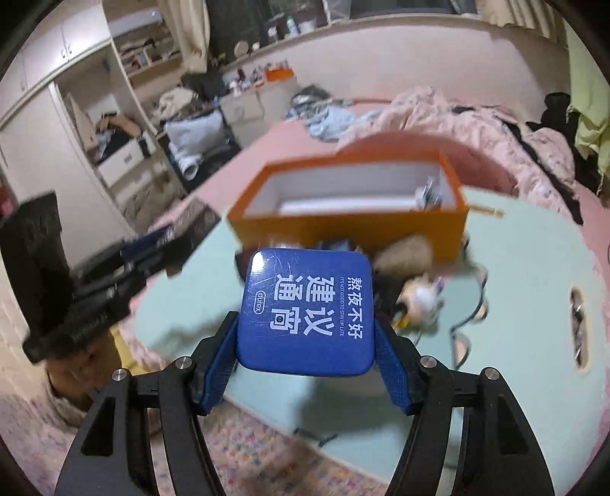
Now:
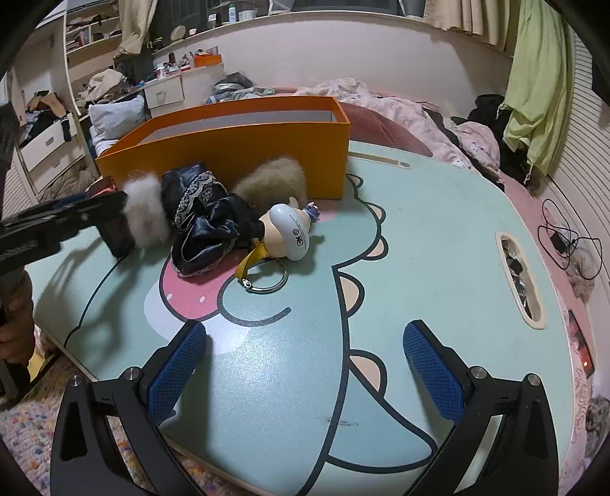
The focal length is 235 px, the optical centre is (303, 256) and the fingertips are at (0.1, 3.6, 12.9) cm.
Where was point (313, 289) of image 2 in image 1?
[438, 346]
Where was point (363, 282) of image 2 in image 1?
[471, 337]
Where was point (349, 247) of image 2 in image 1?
[461, 310]
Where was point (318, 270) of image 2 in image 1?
[440, 331]
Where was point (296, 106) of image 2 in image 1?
[406, 159]
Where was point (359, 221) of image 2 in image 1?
[468, 284]
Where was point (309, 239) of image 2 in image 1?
[436, 308]
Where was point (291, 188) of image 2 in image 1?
[425, 267]
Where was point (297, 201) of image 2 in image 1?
[427, 275]
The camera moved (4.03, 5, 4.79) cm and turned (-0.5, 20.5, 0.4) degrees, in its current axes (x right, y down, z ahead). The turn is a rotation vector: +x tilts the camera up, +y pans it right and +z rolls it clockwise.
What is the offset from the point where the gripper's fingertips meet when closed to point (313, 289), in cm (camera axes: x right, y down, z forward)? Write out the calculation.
Match in image 1: (438, 346)
Lens distortion: too large to triangulate
Depth by eye ≈ 13.5 cm
Right of the camera = (x − centre x) × depth / focal length = (313 − 303) × 13.5 / 235 = 0.6 cm
Down from the camera = (y − centre y) × depth / focal length = (289 − 256) × 13.5 / 235 = 1.9 cm
Offset = (right, down, depth) − fingertips = (0.6, 1.9, 13.5) − (0.1, 3.6, 12.9) = (0.5, -1.7, 0.6) cm
Between the fingers? maybe
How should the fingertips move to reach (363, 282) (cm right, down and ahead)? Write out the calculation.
Match in image 1: (471, 337)
Lens distortion: too large to triangulate
Depth by eye ≈ 13.7 cm
Right of the camera = (x − centre x) × depth / focal length = (363 − 303) × 13.7 / 235 = 3.5 cm
Down from the camera = (y − centre y) × depth / focal length = (282 − 256) × 13.7 / 235 = 1.5 cm
Offset = (right, down, depth) − fingertips = (3.5, 1.5, 13.7) − (0.1, 3.6, 12.9) = (3.4, -2.1, 0.8) cm
Between the fingers? no
